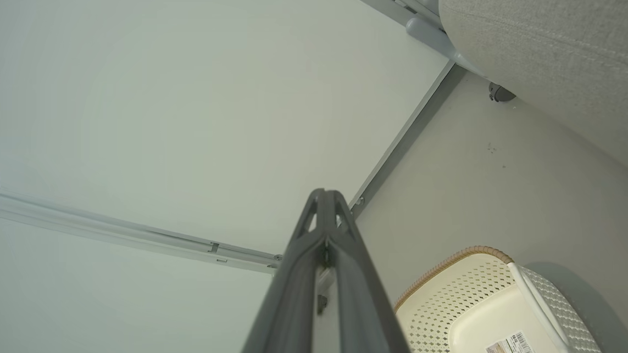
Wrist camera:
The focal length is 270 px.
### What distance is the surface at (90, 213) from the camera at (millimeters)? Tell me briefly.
In this image, the depth of the surface at (90, 213) is roughly 964 millimeters.

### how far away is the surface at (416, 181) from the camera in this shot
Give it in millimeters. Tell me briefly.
Relative to the camera, the surface at (416, 181) sits at a depth of 830 millimeters.

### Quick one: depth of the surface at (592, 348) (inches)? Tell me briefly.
The camera sees the surface at (592, 348) at a depth of 12.1 inches.

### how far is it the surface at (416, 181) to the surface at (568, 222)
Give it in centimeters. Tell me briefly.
Straight-line distance, the surface at (416, 181) to the surface at (568, 222): 41.7 centimeters.

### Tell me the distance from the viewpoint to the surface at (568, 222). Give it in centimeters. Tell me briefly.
The range from the camera to the surface at (568, 222) is 43.3 centimeters.

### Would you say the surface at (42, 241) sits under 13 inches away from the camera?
nope

